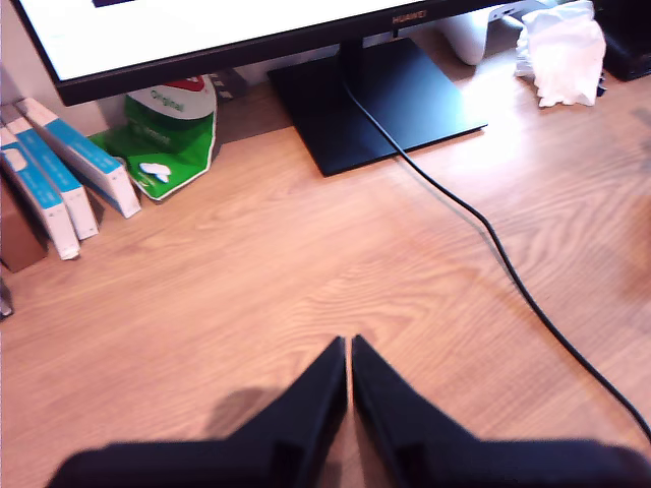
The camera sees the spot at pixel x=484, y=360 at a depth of 0.327 metres.
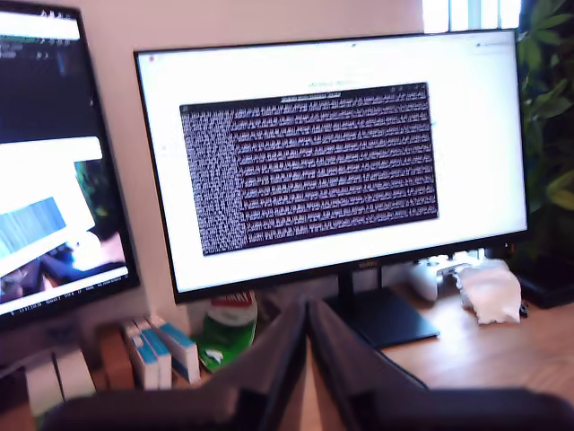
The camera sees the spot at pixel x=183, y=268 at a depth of 0.528 metres.
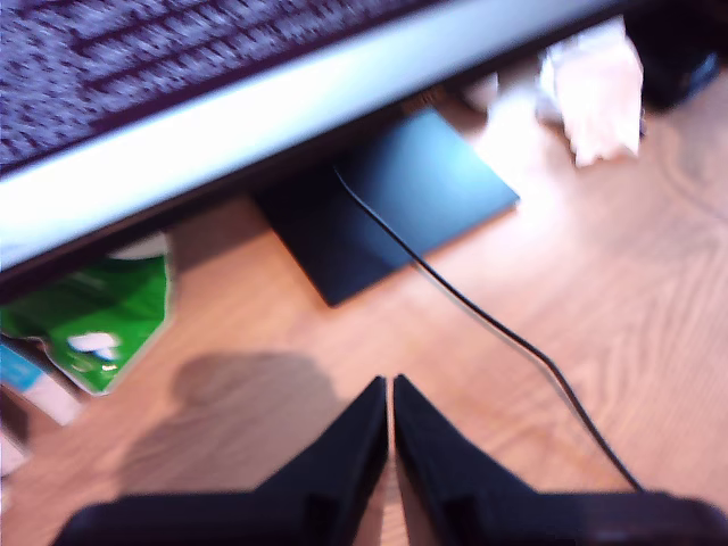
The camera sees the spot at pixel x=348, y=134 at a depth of 0.295 metres.
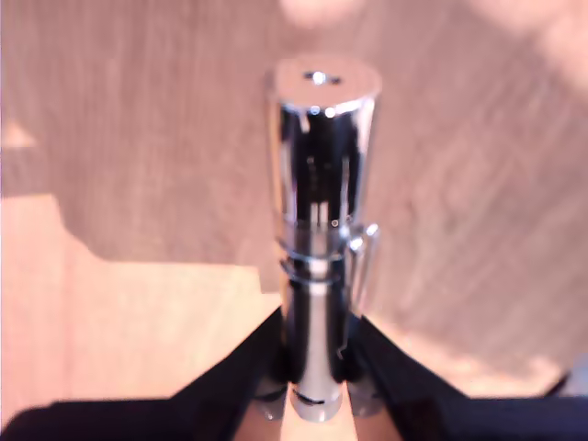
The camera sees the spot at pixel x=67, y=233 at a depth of 0.152 metres.
